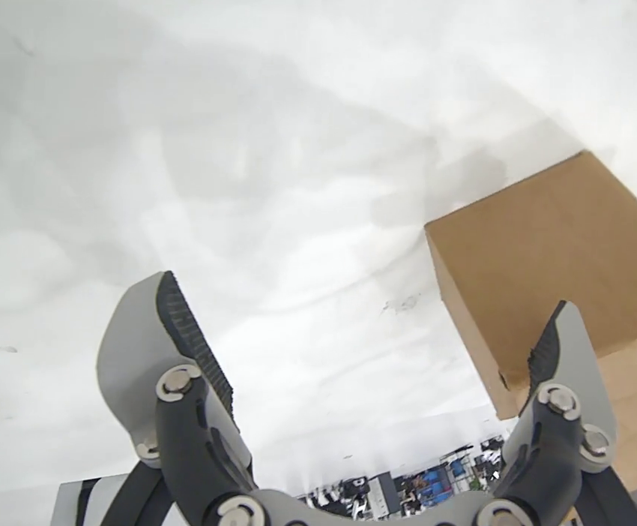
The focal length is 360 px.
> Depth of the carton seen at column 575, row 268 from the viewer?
0.121 m
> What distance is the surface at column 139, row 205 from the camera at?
0.121 m
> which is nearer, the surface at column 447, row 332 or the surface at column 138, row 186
the surface at column 138, row 186
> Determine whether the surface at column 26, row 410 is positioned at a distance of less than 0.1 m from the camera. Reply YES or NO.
NO
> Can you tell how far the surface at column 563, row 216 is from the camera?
0.134 m
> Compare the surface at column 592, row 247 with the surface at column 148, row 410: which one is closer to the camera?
the surface at column 148, row 410
